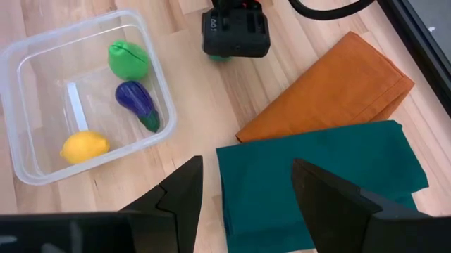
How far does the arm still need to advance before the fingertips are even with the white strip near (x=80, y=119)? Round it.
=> 20 cm
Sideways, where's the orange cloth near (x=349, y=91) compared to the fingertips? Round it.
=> right 16 cm
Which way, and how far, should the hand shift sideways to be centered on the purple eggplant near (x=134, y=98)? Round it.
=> left 12 cm
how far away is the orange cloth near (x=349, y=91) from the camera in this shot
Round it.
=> 31 cm
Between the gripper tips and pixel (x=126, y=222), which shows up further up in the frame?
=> the gripper tips
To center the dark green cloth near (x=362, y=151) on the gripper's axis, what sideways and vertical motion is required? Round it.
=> right 16 cm and down 7 cm
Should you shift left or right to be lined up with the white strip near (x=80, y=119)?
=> left
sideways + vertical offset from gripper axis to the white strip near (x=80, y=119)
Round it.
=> left 20 cm and down 4 cm
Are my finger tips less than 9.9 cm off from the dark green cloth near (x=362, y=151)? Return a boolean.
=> false
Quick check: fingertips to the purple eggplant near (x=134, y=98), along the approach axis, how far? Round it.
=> 18 cm
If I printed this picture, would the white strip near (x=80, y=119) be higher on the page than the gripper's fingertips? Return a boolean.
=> true
